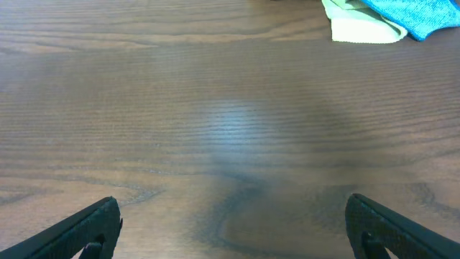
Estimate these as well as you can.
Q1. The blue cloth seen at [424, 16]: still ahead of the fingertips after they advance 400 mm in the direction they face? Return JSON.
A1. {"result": false}

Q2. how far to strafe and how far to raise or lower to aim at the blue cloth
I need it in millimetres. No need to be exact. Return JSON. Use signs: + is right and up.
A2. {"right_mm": 212, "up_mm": 77}

